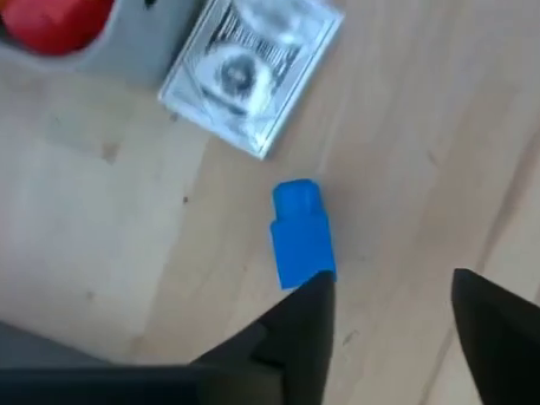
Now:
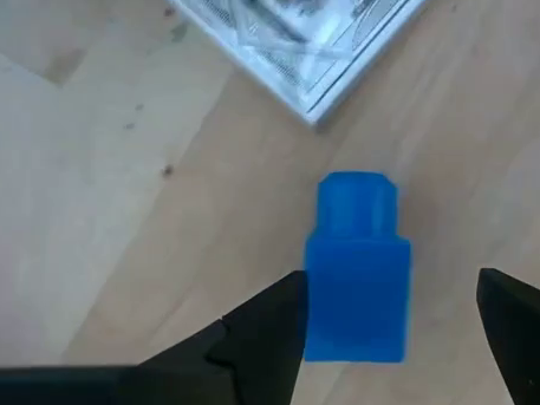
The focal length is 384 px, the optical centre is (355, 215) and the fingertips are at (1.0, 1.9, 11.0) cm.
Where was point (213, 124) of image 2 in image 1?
[205, 168]
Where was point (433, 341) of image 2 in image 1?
[361, 264]
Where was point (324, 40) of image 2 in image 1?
[257, 110]
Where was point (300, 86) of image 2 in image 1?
[250, 139]
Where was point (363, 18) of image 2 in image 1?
[278, 93]
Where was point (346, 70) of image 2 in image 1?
[275, 124]
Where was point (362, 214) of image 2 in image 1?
[299, 203]
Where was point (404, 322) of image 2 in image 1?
[329, 253]
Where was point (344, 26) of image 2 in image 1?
[268, 100]
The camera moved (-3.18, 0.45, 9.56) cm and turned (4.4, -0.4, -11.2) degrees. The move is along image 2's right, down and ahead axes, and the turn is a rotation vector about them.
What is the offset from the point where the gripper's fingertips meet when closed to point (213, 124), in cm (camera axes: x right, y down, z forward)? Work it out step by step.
Match in image 1: (205, 168)
Lens distortion: small
Without the rotation = (205, 168) rotated by (-4.4, 0.4, 11.2) degrees = (218, 170)
Parallax in y = 170 - 124 = 46 px
Pixels from centre = 170 - 215 = -45 px
Depth = (focal length * move down - pixels from centre * move ahead) / parallax = (384 * 0.45 - (-45) * 9.56) / 46 = (172.8 - (-430.2)) / 46 = 603 / 46 = 13.1 cm
Right of the camera = (x - centre x) * depth / focal length = (213 - 355) * 13.1 / 384 = -4.8 cm
Down from the camera = (y - centre y) * depth / focal length = (124 - 215) * 13.1 / 384 = -3.1 cm
Offset = (right, down, depth) - fingertips = (-4.8, -3.1, 13.1) - (1.0, 1.9, 11.0) = (-5.8, -5.0, 2.1) cm
Is that point where the fingertips would close? no
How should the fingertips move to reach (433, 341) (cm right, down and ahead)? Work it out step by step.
Match in image 1: (361, 264)
Lens distortion: small
Without the rotation = (361, 264) rotated by (-4.4, 0.4, 11.2) degrees = (351, 295)
Parallax in x = 351 - 433 = -82 px
Pixels from centre = 351 - 355 = -4 px
Depth = (focal length * move right - pixels from centre * move ahead) / parallax = (384 * (-3.18) - (-4) * 9.56) / (-82) = (-1221.12 - (-38.24)) / (-82) = -1182.88 / (-82) = 14.4 cm
Right of the camera = (x - centre x) * depth / focal length = (433 - 355) * 14.4 / 384 = 2.9 cm
Down from the camera = (y - centre y) * depth / focal length = (341 - 215) * 14.4 / 384 = 4.7 cm
Offset = (right, down, depth) - fingertips = (2.9, 4.7, 14.4) - (1.0, 1.9, 11.0) = (1.9, 2.8, 3.4) cm
Is that point where the fingertips would close? no
